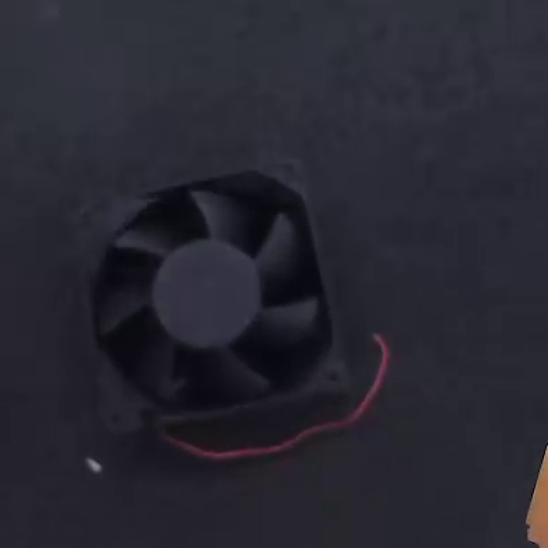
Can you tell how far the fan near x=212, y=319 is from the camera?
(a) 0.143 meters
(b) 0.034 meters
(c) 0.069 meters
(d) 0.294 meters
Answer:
d
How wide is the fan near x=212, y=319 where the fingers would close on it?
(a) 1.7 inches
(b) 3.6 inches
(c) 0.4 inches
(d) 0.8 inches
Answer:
b
